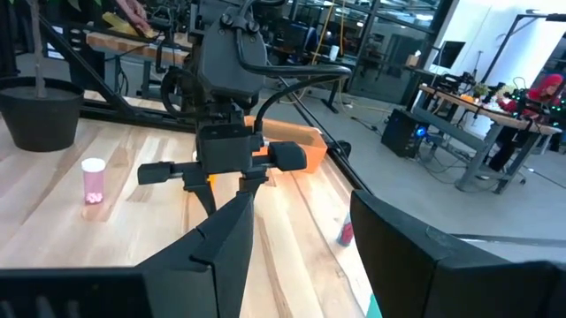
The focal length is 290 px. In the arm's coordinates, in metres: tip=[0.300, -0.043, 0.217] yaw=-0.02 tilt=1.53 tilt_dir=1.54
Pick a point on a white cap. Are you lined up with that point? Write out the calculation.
White cap: pixel (93, 164)
Going straight down, the gripper lands: below the image
Error right in the image ≈ -0.230 m
Error up in the image ≈ 0.254 m
Image right, in the arm's axes = (cos(yaw), sin(yaw)) = (cos(-0.02), sin(-0.02)) = (1.000, -0.020)
Image up, in the arm's axes = (-sin(yaw), cos(yaw)) = (0.020, 1.000)
Move = error right * image right + error up * image up = -0.230 * (1.000, -0.020) + 0.254 * (0.020, 1.000) = (-0.225, 0.259) m
Target = tip + move = (0.300, -0.043) + (-0.225, 0.259) = (0.075, 0.216) m
Distance to move = sqrt((-0.225)^2 + 0.259^2) = 0.343 m
Lined up (within 0.02 m)? 0.343 >= 0.02, so no
